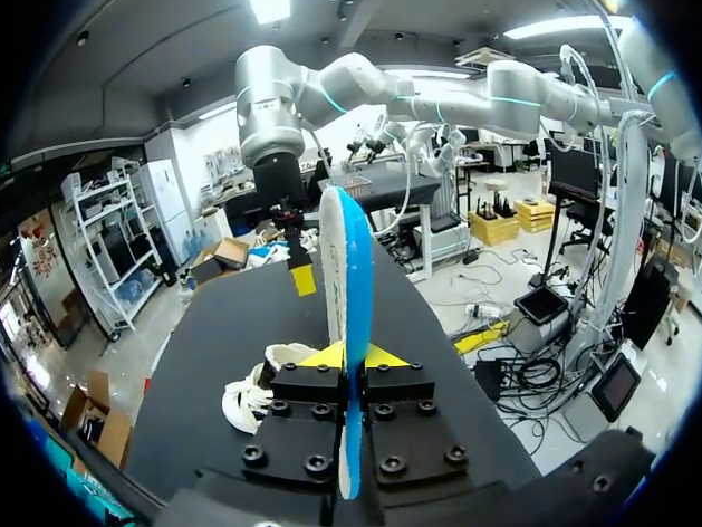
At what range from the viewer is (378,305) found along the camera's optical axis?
0.500 m

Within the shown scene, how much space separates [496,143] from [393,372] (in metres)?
6.154

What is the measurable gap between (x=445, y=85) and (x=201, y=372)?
19.799ft

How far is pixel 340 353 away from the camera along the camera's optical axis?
10.2 cm

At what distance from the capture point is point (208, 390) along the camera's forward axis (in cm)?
35.3

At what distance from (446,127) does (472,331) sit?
4.534 feet

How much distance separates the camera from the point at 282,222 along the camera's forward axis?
28.1cm

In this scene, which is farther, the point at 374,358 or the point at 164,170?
the point at 164,170

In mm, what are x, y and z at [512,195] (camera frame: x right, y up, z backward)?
(2679, 1104, -3126)

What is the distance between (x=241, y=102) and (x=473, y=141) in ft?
18.731

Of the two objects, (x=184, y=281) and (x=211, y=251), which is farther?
(x=184, y=281)

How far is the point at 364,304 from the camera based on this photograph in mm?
87

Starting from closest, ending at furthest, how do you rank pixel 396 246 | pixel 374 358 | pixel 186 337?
pixel 374 358 → pixel 186 337 → pixel 396 246

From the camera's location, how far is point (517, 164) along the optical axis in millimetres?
4392

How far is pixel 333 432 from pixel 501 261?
7.022 ft

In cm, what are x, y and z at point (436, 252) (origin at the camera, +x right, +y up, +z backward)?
(69.4, 8.4, -182.2)

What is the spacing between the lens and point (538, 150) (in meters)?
4.175

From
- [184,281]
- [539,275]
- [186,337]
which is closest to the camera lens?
[186,337]

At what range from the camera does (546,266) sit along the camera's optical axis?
1268mm

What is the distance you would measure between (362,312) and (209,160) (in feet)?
17.170

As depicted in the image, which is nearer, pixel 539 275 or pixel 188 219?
pixel 539 275

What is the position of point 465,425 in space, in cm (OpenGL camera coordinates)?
(15.2, -21.9, -23.2)

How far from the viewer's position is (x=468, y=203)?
2.213 meters
